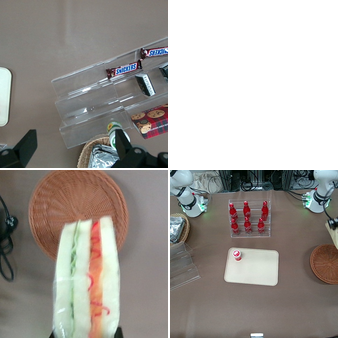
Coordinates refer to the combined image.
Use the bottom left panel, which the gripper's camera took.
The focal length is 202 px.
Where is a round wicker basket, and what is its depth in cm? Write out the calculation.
Pixel: (78, 208)
Opposite edges: (28, 217), (125, 202)
Apparent size = √((125 - 28)² + (217 - 202)²) = 98 px
Physical size ≈ 28.6 cm
Distance from the camera = focal length · physical size / apparent size = 202 · 28.6 / 98 = 59.0 cm
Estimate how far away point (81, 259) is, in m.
0.17
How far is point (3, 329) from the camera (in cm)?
77.2
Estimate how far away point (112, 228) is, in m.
0.19
